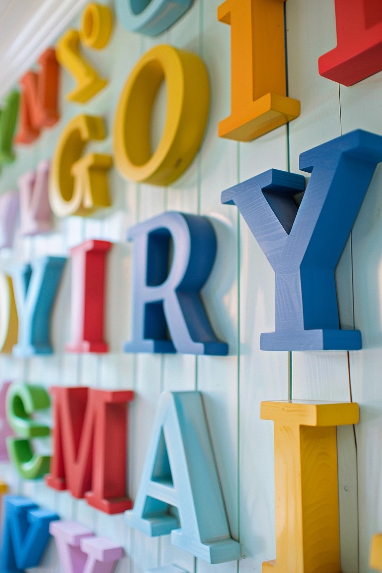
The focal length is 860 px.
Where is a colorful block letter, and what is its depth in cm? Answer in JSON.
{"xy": [183, 482], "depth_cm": 104.5}
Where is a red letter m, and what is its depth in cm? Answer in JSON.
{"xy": [91, 446], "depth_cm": 127.7}
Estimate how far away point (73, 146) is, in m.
1.455
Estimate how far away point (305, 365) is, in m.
0.948
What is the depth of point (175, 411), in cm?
107.2
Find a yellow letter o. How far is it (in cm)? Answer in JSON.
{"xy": [176, 118], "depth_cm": 110.9}
